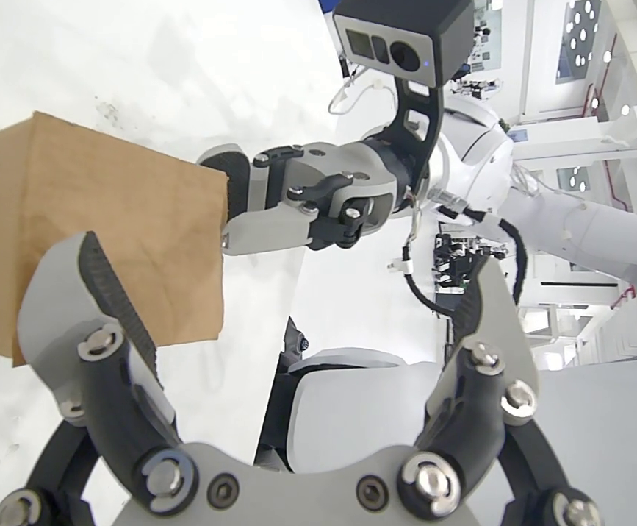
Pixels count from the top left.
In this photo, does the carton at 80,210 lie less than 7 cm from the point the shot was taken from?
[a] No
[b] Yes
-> a
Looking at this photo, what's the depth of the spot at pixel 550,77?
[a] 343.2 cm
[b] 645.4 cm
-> b
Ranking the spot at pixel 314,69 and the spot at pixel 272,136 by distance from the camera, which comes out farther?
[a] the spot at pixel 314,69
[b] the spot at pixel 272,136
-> a
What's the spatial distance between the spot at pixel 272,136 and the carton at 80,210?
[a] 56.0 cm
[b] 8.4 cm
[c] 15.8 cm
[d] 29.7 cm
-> d
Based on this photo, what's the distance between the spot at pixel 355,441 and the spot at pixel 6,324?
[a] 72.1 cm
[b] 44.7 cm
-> b
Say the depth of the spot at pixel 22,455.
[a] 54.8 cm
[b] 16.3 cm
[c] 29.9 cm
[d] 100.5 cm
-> b
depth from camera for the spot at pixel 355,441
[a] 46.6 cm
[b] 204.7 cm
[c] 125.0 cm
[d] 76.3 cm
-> a
